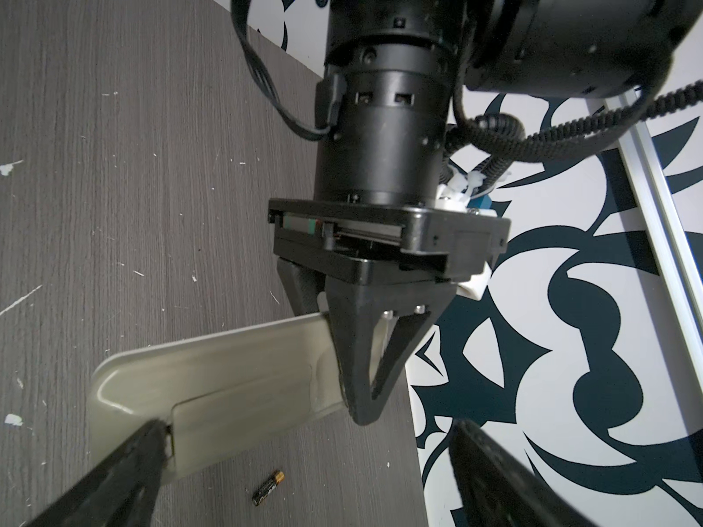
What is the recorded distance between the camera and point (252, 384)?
0.109 m

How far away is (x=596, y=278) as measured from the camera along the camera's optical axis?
0.521 meters

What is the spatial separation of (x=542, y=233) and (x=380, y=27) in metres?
0.555

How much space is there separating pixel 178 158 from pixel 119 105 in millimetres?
74

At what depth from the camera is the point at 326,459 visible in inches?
16.72

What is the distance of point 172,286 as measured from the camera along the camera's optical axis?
0.302 metres

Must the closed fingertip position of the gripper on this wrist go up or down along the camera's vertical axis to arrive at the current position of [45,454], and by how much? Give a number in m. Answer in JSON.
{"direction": "down", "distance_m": 0.090}

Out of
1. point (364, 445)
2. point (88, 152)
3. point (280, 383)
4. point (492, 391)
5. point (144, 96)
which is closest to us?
point (280, 383)

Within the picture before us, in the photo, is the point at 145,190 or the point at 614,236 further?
the point at 614,236

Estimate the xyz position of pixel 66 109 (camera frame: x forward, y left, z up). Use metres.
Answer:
(0.255, 0.280, 0.143)

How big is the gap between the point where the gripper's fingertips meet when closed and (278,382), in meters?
0.029

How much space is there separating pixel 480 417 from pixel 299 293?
58.1cm

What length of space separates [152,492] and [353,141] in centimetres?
12.8

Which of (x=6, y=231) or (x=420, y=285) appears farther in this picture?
(x=6, y=231)

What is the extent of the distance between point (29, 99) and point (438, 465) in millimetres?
811

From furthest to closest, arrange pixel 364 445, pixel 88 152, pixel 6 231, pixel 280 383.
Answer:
1. pixel 364 445
2. pixel 88 152
3. pixel 6 231
4. pixel 280 383

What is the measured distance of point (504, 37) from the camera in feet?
0.386

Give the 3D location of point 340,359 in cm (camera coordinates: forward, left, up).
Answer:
(13.3, 0.6, -4.1)

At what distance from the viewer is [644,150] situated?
0.478 m

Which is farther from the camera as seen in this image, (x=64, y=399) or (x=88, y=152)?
(x=88, y=152)

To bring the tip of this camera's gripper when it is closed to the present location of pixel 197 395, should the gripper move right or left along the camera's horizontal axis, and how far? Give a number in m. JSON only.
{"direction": "left", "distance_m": 0.039}

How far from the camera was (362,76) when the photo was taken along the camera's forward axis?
0.114 metres

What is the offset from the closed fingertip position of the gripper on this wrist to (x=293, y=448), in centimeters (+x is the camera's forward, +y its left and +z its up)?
(29.2, 6.4, -18.0)

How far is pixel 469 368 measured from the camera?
61.2cm

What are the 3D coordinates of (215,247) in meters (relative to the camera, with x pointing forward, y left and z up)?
(0.352, 0.172, 0.018)

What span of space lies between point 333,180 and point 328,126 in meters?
0.020

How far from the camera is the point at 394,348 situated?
0.155 meters
